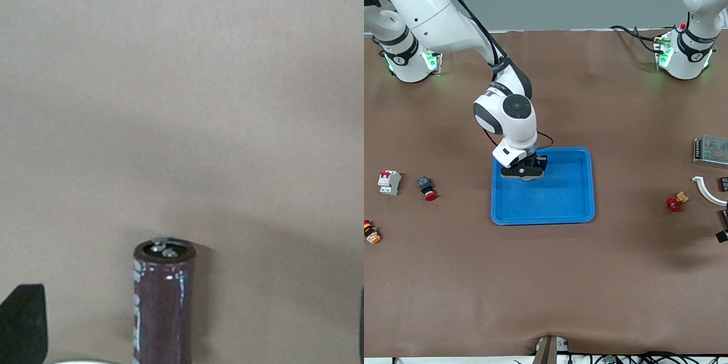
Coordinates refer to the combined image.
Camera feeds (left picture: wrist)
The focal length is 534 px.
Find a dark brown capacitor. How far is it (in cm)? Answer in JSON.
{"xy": [162, 307], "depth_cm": 24.3}
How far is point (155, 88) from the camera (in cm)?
26.0
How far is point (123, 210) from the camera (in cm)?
27.3
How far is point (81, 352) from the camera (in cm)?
28.9
